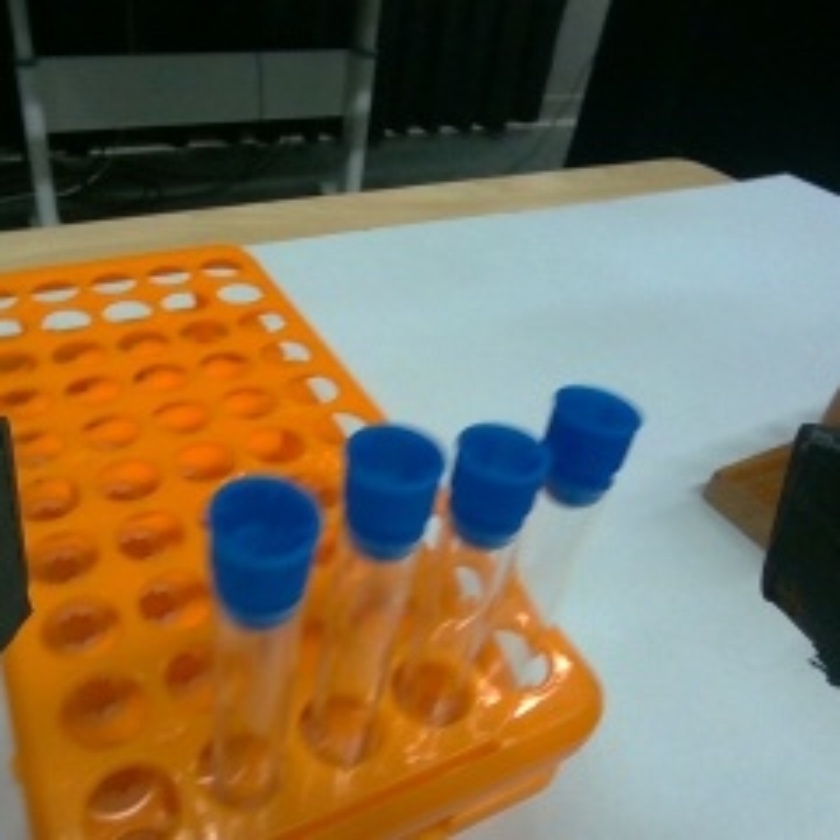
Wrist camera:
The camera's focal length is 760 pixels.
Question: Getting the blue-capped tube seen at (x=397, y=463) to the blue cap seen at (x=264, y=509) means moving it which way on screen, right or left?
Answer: left

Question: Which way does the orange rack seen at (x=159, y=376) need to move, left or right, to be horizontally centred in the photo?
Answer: right

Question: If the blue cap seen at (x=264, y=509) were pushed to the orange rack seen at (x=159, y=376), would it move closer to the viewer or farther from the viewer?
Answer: farther

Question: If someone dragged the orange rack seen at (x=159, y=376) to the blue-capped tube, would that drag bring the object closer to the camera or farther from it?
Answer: closer

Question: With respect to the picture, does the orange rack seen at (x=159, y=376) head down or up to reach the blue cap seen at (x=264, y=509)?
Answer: down

